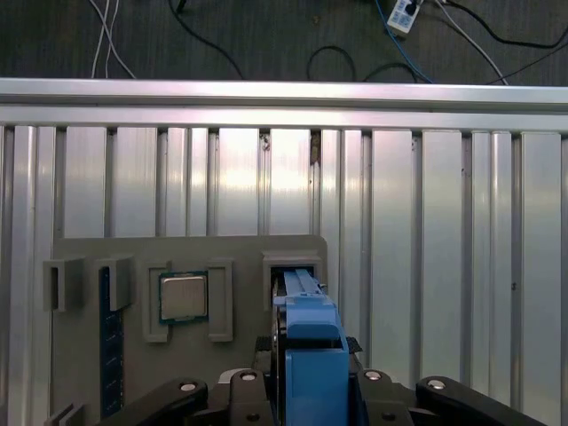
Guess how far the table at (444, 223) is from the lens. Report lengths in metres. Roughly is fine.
Approximately 0.28 metres
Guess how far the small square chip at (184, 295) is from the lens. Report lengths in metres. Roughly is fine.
Approximately 0.25 metres
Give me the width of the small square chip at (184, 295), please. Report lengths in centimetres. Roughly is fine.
Approximately 3 centimetres
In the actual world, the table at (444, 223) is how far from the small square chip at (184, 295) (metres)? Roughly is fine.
Approximately 0.21 metres
